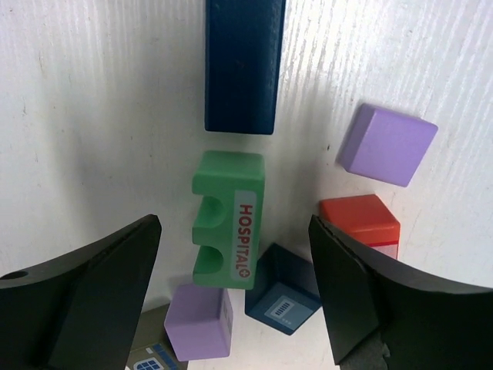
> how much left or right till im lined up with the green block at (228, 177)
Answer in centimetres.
left 0.1 cm
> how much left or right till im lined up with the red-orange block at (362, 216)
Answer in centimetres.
right 5.9 cm
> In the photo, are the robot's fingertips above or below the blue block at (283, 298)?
above
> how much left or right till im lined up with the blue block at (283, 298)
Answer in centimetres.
right 2.4 cm
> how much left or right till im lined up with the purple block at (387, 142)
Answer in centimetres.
right 6.7 cm
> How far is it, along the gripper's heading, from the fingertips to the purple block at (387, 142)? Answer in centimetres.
1.6 cm
